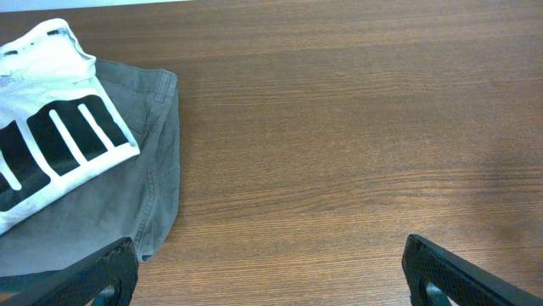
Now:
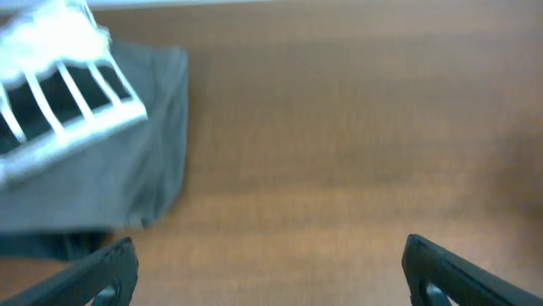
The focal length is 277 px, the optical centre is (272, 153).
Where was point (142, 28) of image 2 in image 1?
[127, 34]
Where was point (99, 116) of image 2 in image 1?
[93, 159]
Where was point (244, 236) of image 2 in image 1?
[239, 262]
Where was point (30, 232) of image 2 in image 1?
[34, 273]
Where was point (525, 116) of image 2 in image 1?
[504, 136]
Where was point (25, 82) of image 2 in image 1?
[13, 126]
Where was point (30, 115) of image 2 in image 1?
[23, 163]
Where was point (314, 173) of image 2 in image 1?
[304, 197]
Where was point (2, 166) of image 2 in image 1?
[2, 217]
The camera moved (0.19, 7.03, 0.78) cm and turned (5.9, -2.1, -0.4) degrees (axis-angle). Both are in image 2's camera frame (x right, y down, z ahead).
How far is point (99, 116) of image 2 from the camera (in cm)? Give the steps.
Same point in image 1: (93, 159)
Lens distortion: small
Corrected for the turn = (93, 159) rotated by (-5.9, 2.1, 0.4) degrees = (106, 186)
Shift in y = 186 - 116 = 70 px
Pixels from centre = 186 - 153 = 33 px
Depth = (focal length * move down - pixels from centre * move ahead) / shift = (277 * 7.03 - 33 * 0.78) / 70 = (1947.31 - 25.74) / 70 = 1921.57 / 70 = 27.5 cm
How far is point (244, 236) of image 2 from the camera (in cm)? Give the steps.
Same point in image 1: (239, 262)
Lens distortion: small
Corrected for the turn = (239, 262) rotated by (-5.9, 2.1, 0.4) degrees = (247, 296)
Shift in y = 296 - 236 = 60 px
Pixels from centre = 296 - 153 = 143 px
Depth = (focal length * move down - pixels from centre * move ahead) / shift = (277 * 7.03 - 143 * 0.78) / 60 = (1947.31 - 111.54) / 60 = 1835.77 / 60 = 30.6 cm
